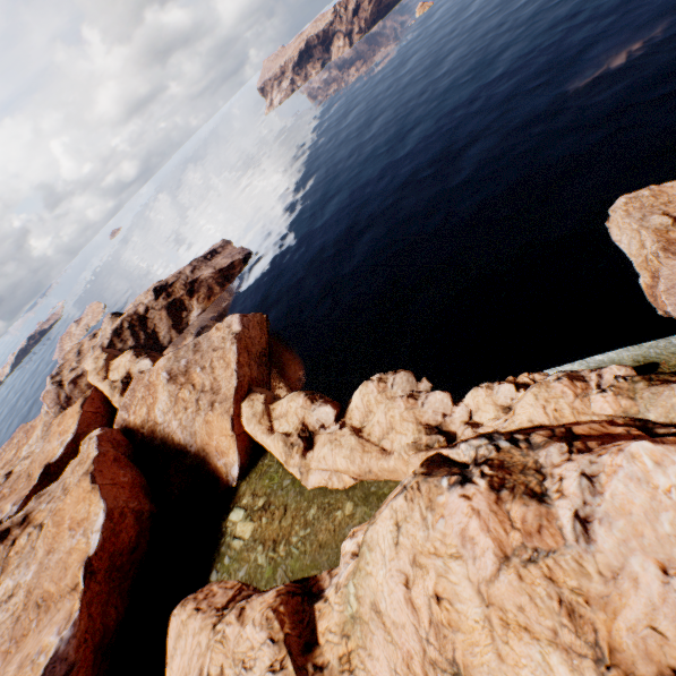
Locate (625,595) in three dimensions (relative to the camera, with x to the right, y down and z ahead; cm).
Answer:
(1172, 1045, 1480)

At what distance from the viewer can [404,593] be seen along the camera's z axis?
17.9m

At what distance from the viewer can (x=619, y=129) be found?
38.5 meters

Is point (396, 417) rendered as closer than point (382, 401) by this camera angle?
Yes

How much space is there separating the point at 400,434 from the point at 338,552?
980 cm

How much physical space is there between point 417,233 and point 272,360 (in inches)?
1073

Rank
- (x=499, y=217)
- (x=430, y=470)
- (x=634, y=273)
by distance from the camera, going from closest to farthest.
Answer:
1. (x=430, y=470)
2. (x=634, y=273)
3. (x=499, y=217)

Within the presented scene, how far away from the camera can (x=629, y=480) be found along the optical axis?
15982mm

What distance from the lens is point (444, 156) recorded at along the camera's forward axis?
56.9 meters

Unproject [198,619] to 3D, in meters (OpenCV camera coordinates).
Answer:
(-10.03, 20.31, 26.73)

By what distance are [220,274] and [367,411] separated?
56.1m

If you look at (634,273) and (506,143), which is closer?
(634,273)

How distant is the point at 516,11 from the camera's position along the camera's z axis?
2864 inches

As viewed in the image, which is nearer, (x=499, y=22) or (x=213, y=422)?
(x=213, y=422)

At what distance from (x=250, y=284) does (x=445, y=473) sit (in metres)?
60.5

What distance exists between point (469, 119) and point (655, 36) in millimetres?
23415

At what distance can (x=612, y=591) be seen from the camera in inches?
591

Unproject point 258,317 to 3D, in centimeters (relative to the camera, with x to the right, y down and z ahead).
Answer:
(-1139, -298, 5231)

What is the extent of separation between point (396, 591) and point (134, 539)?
30.8 m

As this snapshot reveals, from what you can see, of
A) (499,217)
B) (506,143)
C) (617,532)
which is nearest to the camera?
(617,532)

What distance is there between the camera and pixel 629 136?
37241 mm

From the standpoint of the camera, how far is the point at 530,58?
58573 millimetres

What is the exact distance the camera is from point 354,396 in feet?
122
